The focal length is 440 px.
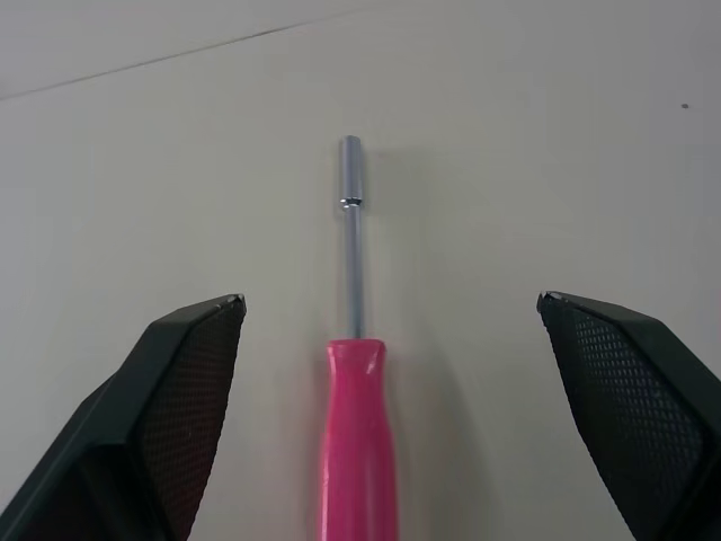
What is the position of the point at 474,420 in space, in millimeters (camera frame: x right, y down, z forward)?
(32, 42, 123)

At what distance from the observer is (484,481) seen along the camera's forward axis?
0.11 metres

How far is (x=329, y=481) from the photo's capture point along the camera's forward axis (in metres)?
0.11

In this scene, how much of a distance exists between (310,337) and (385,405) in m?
0.03

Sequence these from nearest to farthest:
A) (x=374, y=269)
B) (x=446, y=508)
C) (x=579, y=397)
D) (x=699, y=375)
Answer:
(x=699, y=375) → (x=579, y=397) → (x=446, y=508) → (x=374, y=269)

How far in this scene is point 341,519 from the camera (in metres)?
0.11

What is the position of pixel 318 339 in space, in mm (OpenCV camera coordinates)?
(-13, 22, 139)

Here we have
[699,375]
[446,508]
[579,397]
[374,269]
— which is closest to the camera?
[699,375]

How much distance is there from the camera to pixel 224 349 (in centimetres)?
8.9

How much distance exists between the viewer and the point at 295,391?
13.1 centimetres

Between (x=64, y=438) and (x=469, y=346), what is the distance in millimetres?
105

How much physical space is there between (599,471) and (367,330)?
0.08 m

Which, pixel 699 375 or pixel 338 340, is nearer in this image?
pixel 699 375

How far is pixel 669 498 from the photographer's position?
0.06 metres

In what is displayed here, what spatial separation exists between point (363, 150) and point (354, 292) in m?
0.06

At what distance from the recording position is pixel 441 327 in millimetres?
139

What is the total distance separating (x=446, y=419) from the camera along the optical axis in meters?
0.12

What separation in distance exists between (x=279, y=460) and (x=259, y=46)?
196mm

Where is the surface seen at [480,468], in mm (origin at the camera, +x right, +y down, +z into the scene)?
(32, 52, 116)

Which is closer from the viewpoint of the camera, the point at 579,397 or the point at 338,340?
the point at 579,397

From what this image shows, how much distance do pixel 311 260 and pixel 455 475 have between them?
0.266 feet

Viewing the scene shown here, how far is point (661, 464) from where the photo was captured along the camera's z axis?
6.3 centimetres

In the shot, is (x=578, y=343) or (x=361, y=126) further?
(x=361, y=126)
